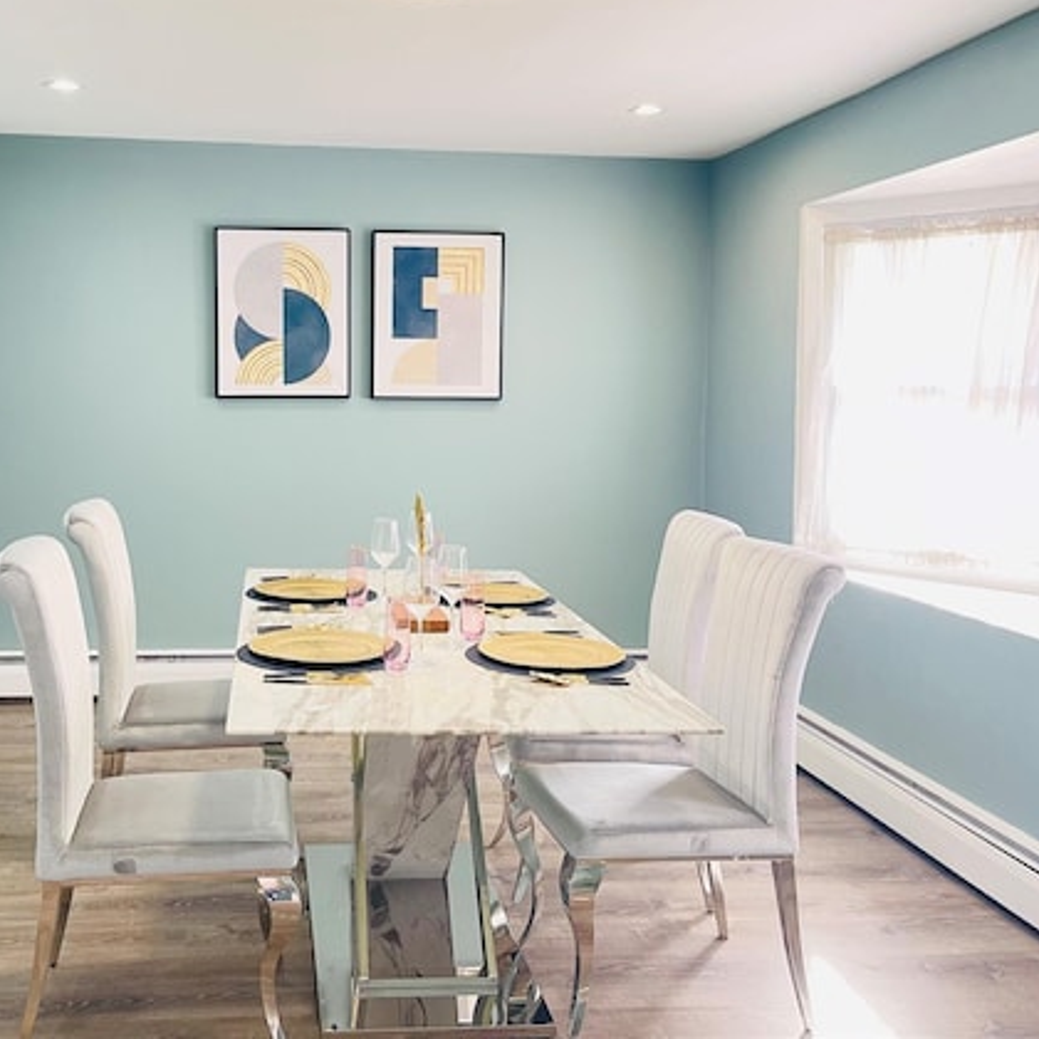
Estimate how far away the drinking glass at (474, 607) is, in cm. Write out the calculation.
Edge pixels: (472, 571), (472, 643)
Real size ≈ 16.6 cm
Size in the image = 643 − 571 = 72 px
Focal length ≈ 1100 px
Depth = focal length × real size / size in the image = 1100 × 16.6 / 72 = 253.6 cm
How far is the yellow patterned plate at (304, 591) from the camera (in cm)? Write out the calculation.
Edge pixels: (248, 590), (349, 589)
Real size ≈ 27.6 cm
Size in the image = √((349 − 248)² + (590 − 589)²) = 101 px
Depth = focal length × real size / size in the image = 1100 × 27.6 / 101 = 300.6 cm
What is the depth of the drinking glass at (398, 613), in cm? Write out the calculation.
Edge pixels: (396, 569), (399, 671)
Real size ≈ 24.2 cm
Size in the image = √((399 − 396)² + (671 − 569)²) = 102 px
Depth = focal length × real size / size in the image = 1100 × 24.2 / 102 = 261.0 cm
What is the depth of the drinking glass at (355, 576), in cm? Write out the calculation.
Edge pixels: (355, 544), (356, 608)
Real size ≈ 15.8 cm
Size in the image = √((356 − 355)² + (608 − 544)²) = 64 px
Depth = focal length × real size / size in the image = 1100 × 15.8 / 64 = 271.6 cm
